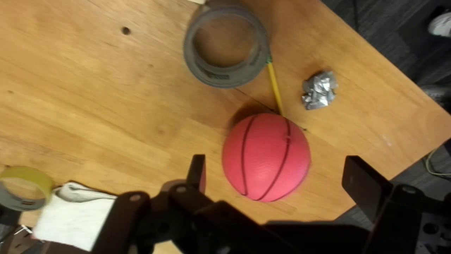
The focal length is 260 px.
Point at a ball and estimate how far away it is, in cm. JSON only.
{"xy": [266, 150], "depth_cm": 29.9}
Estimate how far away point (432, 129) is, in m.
0.42
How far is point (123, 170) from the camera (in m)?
0.43
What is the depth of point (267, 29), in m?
0.31
